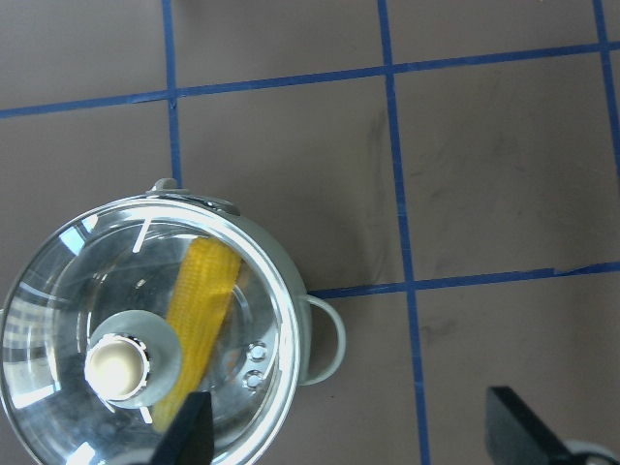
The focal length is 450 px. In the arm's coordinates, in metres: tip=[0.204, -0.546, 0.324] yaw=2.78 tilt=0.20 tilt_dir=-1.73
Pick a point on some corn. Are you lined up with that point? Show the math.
Corn: pixel (209, 266)
Going straight down, the gripper lands at: (338, 326)
Offset right in the picture ≈ -0.112 m
Offset up in the picture ≈ 0.054 m
Picture right, in the arm's axes = (cos(yaw), sin(yaw)) = (cos(2.78), sin(2.78)) = (-0.935, 0.354)
Picture up, in the arm's axes = (-sin(yaw), cos(yaw)) = (-0.354, -0.935)
Move = offset right × picture right + offset up × picture up = -0.112 × (-0.935, 0.354) + 0.054 × (-0.354, -0.935) = (0.086, -0.090) m
Goal = tip + move = (0.204, -0.546) + (0.086, -0.090) = (0.290, -0.636) m
Distance to move = √(0.086² + (-0.090)²) = 0.124 m
Lined up (within 0.02 m)? 0.124 ≥ 0.02, so no
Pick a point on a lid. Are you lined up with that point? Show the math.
Lid: pixel (74, 324)
Going straight down, the gripper lands at: (338, 326)
Offset right in the picture ≈ -0.239 m
Offset up in the picture ≈ 0.004 m
Picture right, in the arm's axes = (cos(yaw), sin(yaw)) = (cos(2.78), sin(2.78)) = (-0.935, 0.354)
Picture up, in the arm's axes = (-sin(yaw), cos(yaw)) = (-0.354, -0.935)
Move = offset right × picture right + offset up × picture up = -0.239 × (-0.935, 0.354) + 0.004 × (-0.354, -0.935) = (0.222, -0.088) m
Goal = tip + move = (0.204, -0.546) + (0.222, -0.088) = (0.426, -0.634) m
Distance to move = √(0.222² + (-0.088)²) = 0.239 m
Lined up (within 0.02 m)? 0.239 ≥ 0.02, so no
